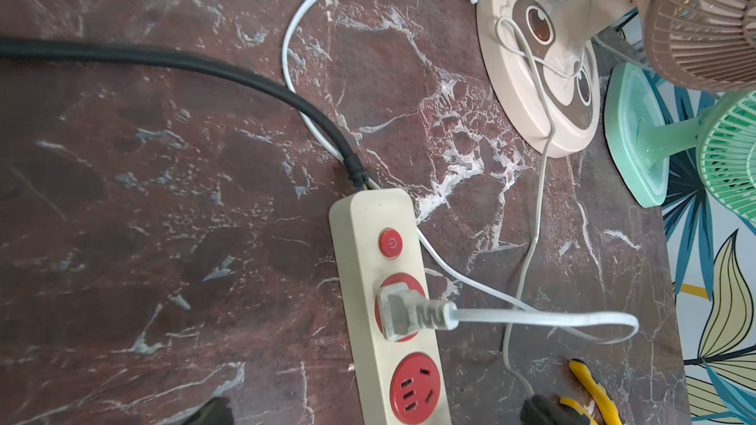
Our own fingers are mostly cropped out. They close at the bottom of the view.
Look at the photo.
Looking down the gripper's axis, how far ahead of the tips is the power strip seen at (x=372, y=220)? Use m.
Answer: 0.099 m ahead.
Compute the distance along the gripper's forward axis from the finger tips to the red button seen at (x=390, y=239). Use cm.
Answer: 9.7 cm along the approach axis.
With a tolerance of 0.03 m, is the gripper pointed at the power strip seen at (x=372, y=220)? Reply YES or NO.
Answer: YES.
